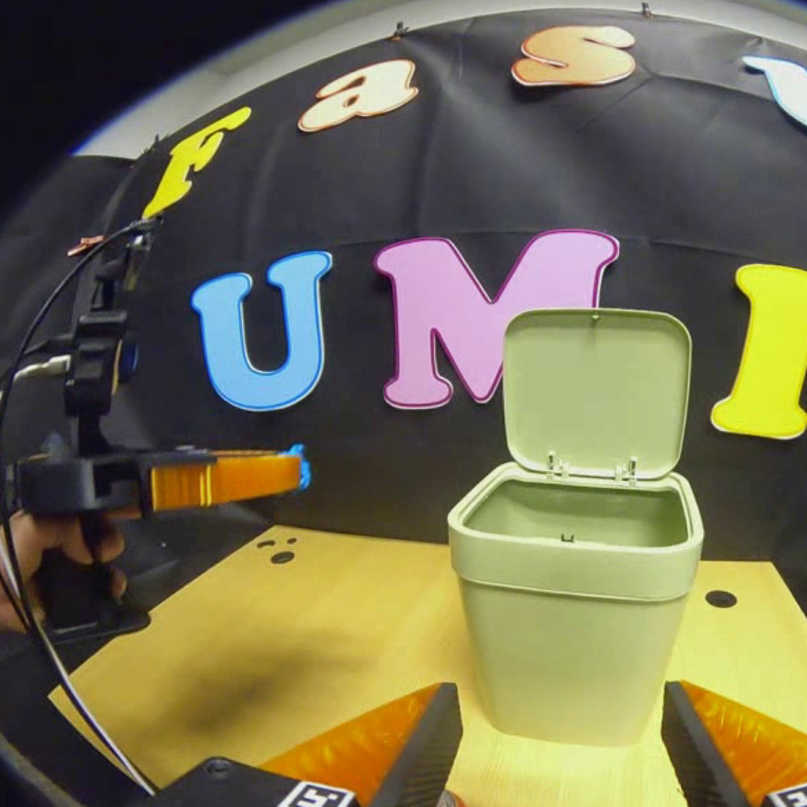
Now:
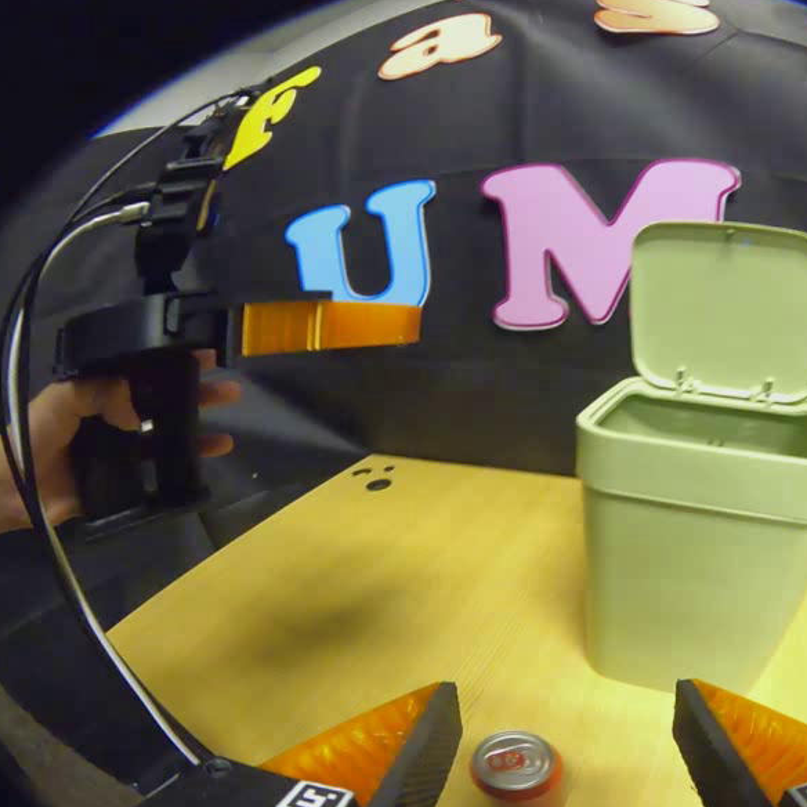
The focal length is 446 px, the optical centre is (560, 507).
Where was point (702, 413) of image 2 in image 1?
[573, 493]
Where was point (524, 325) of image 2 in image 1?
[412, 405]
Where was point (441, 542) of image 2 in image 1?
[345, 614]
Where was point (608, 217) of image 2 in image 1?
[491, 295]
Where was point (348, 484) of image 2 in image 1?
[254, 556]
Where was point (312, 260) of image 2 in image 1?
[215, 330]
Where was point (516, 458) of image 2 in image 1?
[411, 528]
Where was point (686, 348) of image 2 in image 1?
[555, 433]
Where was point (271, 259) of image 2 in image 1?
[178, 324]
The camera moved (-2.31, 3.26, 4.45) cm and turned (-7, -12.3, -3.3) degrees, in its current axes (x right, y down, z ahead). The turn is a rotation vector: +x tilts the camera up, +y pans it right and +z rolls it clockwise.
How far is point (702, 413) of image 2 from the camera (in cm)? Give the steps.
Match in image 1: (573, 493)
Lens distortion: too large to triangulate
Depth ≈ 43.3 cm
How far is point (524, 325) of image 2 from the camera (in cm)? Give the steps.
Match in image 1: (412, 405)
Lens distortion: too large to triangulate
Depth ≈ 60.3 cm
